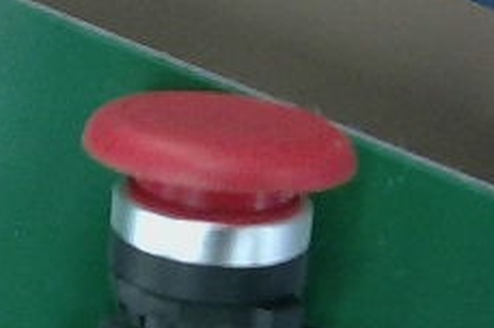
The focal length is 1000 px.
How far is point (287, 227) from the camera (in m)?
0.149
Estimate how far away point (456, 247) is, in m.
0.170
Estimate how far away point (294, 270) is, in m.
0.152
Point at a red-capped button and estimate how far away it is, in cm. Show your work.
Position in the image: (201, 156)
Opposite edges: (86, 142), (354, 170)
Span in the image = sqrt((354 - 86)**2 + (170 - 142)**2) = 269 px
True span ~ 4.2 cm
Depth = focal length * true span / span in the image = 1000 * 4.2 / 269 = 15.6 cm
